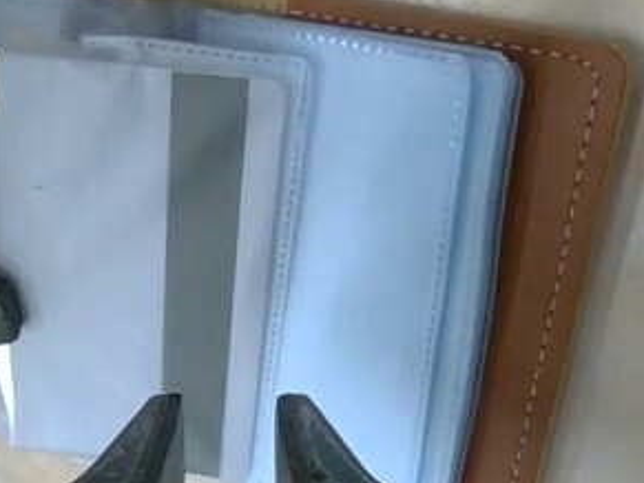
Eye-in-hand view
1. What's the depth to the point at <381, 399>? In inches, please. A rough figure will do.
7 in
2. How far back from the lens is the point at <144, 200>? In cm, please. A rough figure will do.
17 cm
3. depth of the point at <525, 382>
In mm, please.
158 mm
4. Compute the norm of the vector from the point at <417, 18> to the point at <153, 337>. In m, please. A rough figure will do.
0.07 m
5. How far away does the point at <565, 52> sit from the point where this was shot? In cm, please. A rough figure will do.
14 cm
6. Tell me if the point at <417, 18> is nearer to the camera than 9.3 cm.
no
